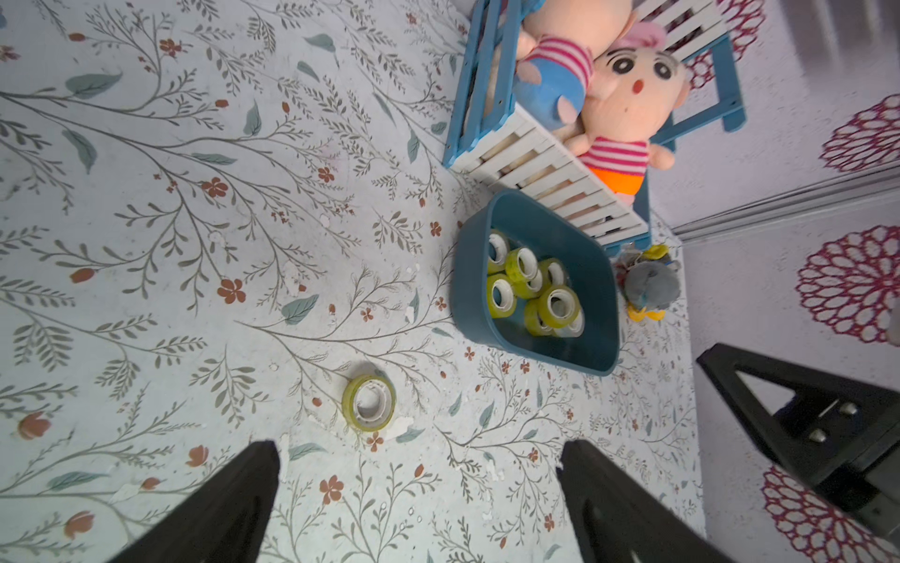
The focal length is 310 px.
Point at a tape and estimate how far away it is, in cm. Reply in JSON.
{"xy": [370, 397], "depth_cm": 28.1}
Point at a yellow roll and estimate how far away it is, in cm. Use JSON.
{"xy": [558, 301], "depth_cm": 41.7}
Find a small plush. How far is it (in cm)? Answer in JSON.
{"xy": [642, 85], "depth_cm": 37.2}
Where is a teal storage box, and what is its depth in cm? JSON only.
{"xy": [536, 229], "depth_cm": 41.1}
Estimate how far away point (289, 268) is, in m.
0.261
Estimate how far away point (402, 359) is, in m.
0.308
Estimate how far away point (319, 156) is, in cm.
29.2
